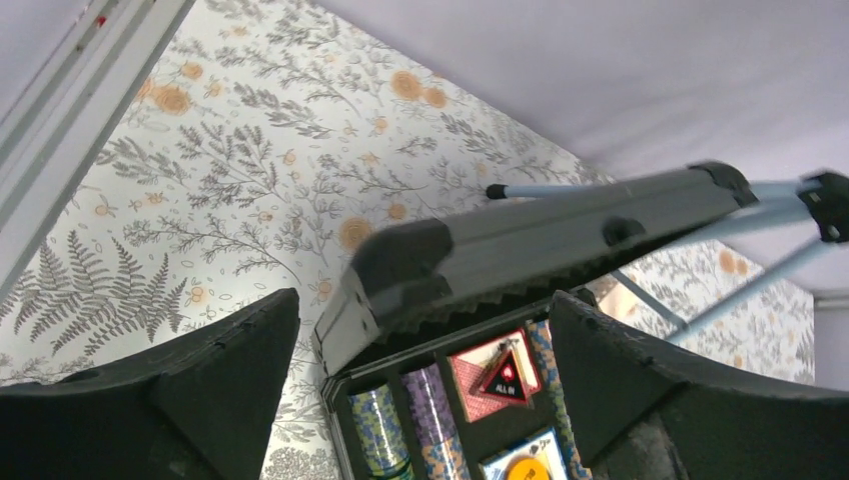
Prompt: For the next grasp on the case at (452, 280), shift left or shift right?
Response: right

Prompt: What is the forward (approach-axis) distance from the jaw tips to the case at (452, 280)? Report lengths in cm. Number only.
Response: 4.1

